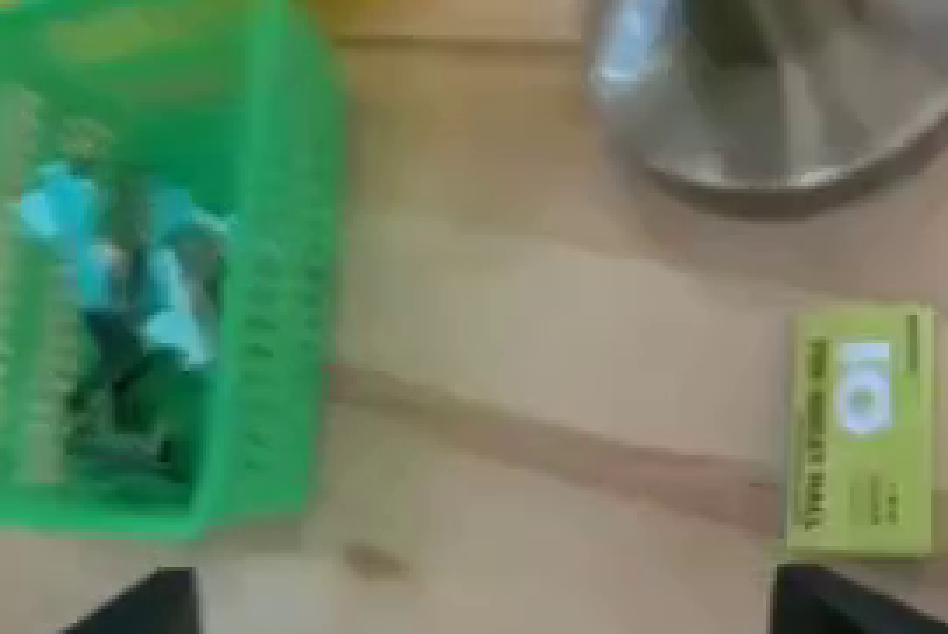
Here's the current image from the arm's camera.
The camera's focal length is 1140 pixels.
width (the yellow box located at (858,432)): 0.028 meters.
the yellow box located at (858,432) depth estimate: 0.233 meters.
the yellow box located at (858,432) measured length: 0.053 meters.
